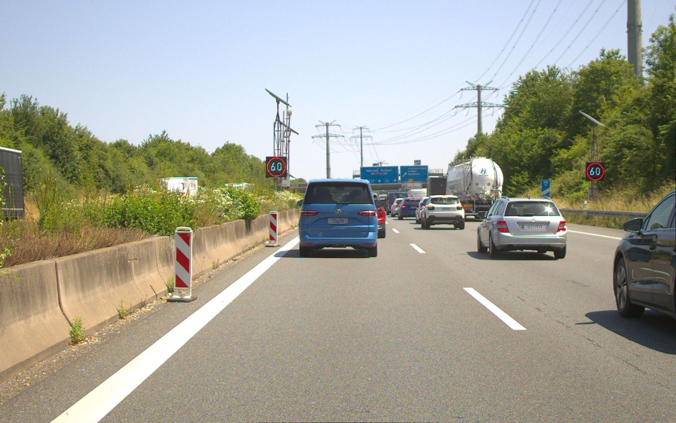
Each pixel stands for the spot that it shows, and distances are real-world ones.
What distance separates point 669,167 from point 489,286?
5238 centimetres

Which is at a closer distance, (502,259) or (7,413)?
(7,413)

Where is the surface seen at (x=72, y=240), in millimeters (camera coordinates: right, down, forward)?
(-2855, 364, 13060)

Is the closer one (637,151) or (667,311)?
(667,311)

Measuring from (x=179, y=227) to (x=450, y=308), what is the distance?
5.57m

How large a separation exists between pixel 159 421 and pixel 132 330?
532 cm

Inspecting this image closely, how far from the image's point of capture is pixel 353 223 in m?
28.2

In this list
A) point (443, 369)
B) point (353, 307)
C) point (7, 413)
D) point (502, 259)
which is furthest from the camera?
point (502, 259)

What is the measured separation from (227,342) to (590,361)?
3623mm

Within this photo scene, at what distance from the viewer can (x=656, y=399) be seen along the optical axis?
9014mm

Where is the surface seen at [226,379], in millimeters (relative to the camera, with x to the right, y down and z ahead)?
(-890, 1394, 9827)

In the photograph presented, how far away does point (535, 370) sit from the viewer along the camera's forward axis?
10.3 metres

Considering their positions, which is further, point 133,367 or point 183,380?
point 133,367

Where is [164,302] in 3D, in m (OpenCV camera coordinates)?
(-2.33, 1.28, 16.39)

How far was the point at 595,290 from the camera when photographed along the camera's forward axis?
18690 mm

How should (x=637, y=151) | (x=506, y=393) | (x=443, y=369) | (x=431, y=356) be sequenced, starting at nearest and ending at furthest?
(x=506, y=393) < (x=443, y=369) < (x=431, y=356) < (x=637, y=151)

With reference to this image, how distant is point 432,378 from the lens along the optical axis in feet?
32.5

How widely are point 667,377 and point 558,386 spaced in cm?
114

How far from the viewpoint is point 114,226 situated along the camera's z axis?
56.9 feet

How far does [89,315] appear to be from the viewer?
12.5 metres

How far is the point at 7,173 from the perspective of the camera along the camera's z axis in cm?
993

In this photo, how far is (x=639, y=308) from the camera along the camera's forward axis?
47.1 feet

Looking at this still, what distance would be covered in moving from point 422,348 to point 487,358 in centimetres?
98
